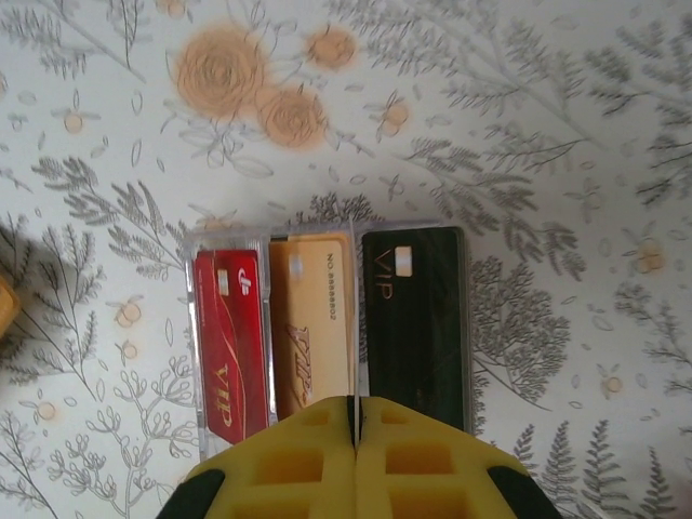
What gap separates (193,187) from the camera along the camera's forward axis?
0.211 meters

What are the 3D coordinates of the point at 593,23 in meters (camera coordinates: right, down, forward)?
(0.120, -0.116, 0.205)

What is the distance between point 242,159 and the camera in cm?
21.0

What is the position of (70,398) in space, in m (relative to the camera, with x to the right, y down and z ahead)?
(-0.145, 0.072, 0.217)

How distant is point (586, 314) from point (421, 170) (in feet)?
0.365

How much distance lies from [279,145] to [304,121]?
1.7 cm

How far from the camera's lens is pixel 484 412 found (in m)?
0.216

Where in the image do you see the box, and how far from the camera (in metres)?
(233,346), 0.183 metres

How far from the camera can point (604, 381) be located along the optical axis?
8.43 inches

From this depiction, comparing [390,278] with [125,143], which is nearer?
[390,278]

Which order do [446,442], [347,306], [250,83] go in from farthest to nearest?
1. [250,83]
2. [347,306]
3. [446,442]

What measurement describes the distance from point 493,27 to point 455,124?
0.167 ft

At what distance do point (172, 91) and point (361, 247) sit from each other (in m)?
0.130

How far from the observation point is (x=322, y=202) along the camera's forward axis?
0.211m

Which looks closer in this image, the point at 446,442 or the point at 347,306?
the point at 446,442

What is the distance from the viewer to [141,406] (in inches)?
8.53

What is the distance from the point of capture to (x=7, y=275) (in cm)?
21.4

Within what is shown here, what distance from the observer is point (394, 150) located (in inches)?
8.23
